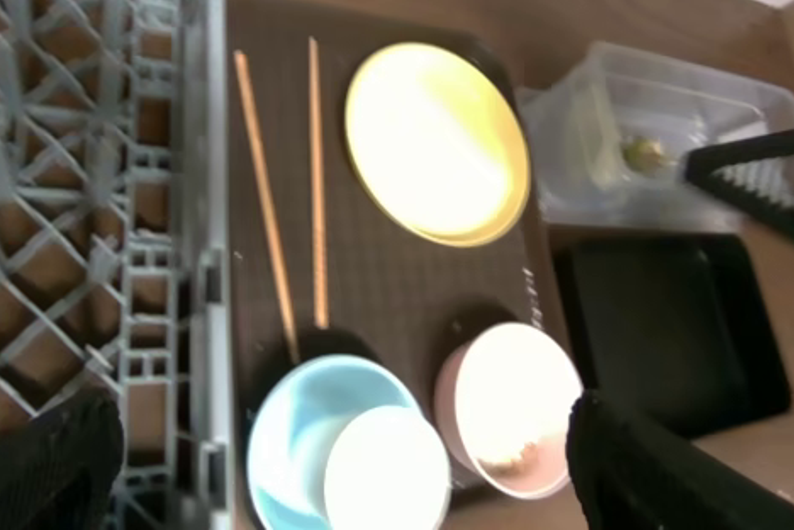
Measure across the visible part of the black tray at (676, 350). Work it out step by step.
Real size ≈ 19.9 cm
Edge pixels: (644, 239), (699, 435)
Size in pixels = √((699 - 644)² + (435 - 239)²) = 204 px
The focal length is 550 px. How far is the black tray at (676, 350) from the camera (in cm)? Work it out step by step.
Depth = focal length × real size / size in pixels = 550 × 19.9 / 204 = 53.7 cm
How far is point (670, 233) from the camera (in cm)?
59.5
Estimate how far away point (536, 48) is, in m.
0.600
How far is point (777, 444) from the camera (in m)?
0.581
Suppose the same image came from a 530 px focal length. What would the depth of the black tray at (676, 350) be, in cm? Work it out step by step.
Depth = focal length × real size / size in pixels = 530 × 19.9 / 204 = 51.7 cm
